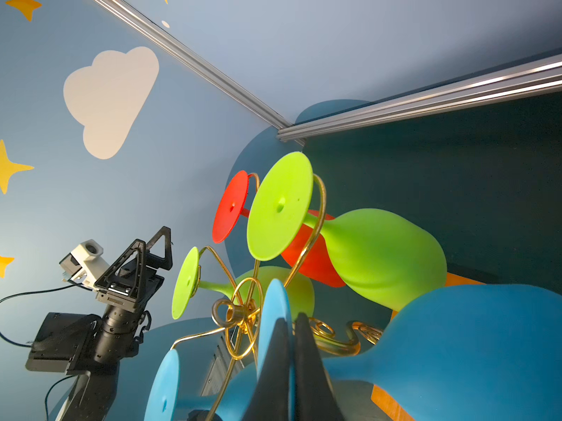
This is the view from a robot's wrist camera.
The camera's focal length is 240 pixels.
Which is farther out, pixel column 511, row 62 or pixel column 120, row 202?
pixel column 120, row 202
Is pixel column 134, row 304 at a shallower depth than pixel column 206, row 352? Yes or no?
yes
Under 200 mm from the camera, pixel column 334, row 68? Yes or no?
no
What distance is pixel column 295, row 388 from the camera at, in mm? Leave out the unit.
65
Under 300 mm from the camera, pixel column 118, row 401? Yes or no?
no
